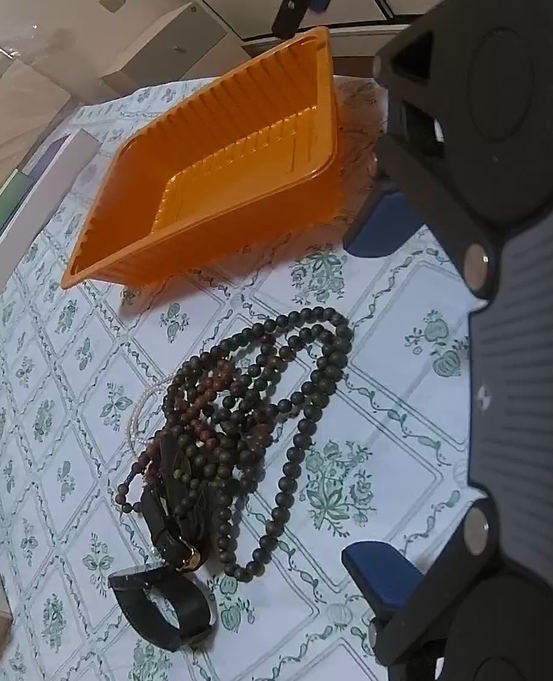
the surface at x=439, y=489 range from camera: 18.0cm.
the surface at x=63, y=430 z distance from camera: 38.5cm.
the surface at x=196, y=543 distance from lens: 22.2cm.
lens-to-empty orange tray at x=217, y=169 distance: 42.2cm.
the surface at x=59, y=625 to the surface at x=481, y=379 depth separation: 21.1cm.
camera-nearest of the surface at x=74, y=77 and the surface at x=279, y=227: The surface at x=279, y=227.
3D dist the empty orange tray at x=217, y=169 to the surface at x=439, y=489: 35.9cm.
